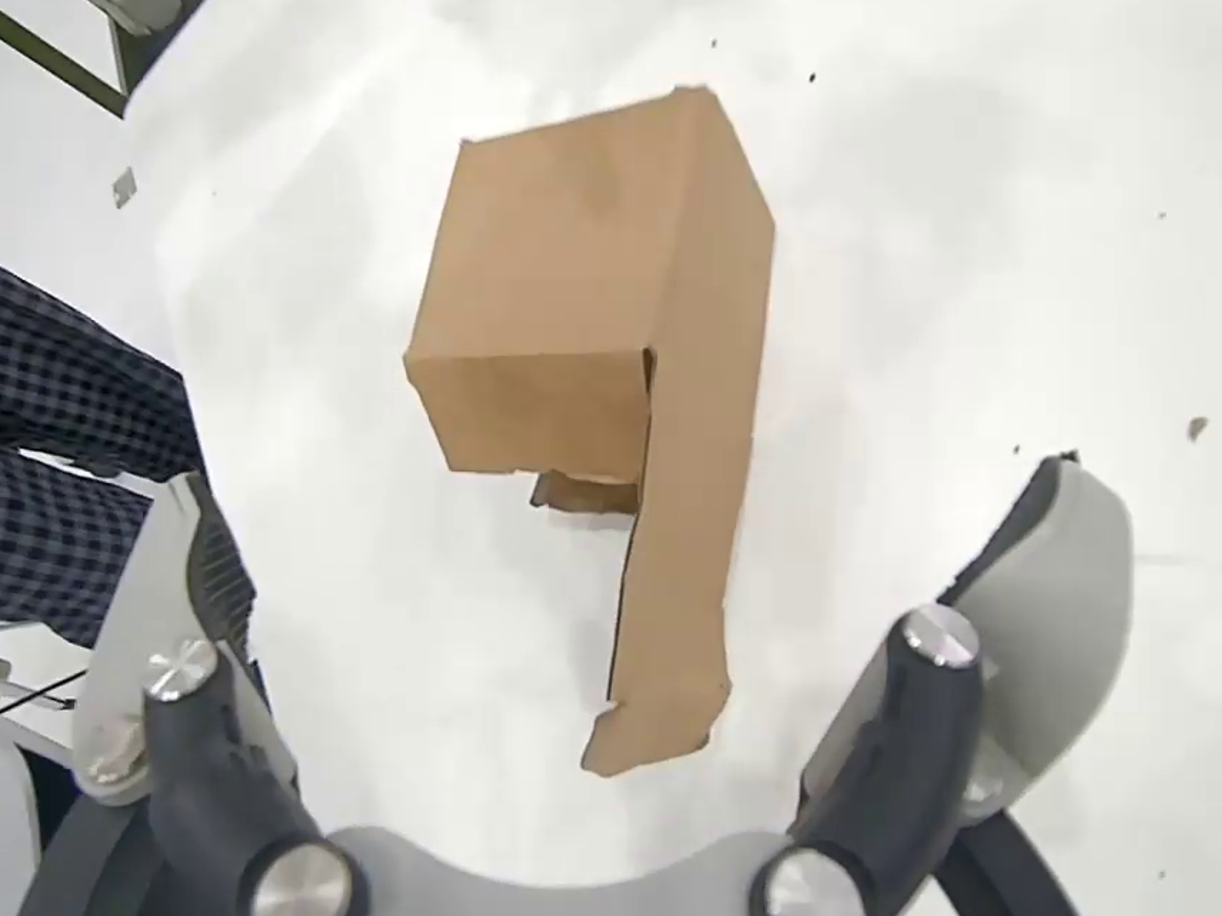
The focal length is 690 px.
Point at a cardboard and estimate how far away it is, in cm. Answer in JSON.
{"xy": [589, 326], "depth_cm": 17.1}
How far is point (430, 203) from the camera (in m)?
0.340
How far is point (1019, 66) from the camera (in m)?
0.226
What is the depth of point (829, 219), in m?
0.243
